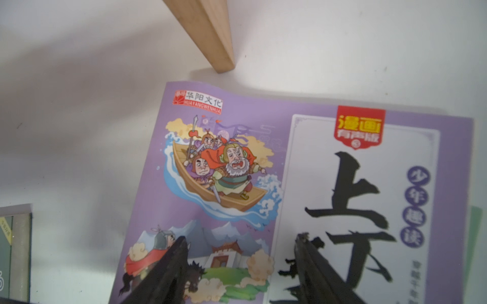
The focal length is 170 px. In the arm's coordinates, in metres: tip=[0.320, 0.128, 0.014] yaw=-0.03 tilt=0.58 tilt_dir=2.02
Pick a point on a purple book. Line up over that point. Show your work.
Purple book: at (226, 110)
Spot straight below the gripper: (242, 242)
Offset right in the picture ≈ -0.013 m
Offset up in the picture ≈ 0.075 m
Picture right, in the arm's axes = (cos(yaw), sin(yaw)) = (cos(-0.03), sin(-0.03)) = (1.000, -0.030)
Picture up, in the arm's axes = (-sin(yaw), cos(yaw)) = (0.030, 1.000)
Move = offset right · picture right + offset up · picture up = -0.013 · (1.000, -0.030) + 0.075 · (0.030, 1.000) = (-0.011, 0.075) m
New position = tip + move = (0.320, 0.128) + (-0.011, 0.075) = (0.309, 0.203) m
Distance to move = √((-0.011)² + 0.075²) = 0.076 m
Lined up before moving (within 0.02 m)? 0.076 ≥ 0.02, so no
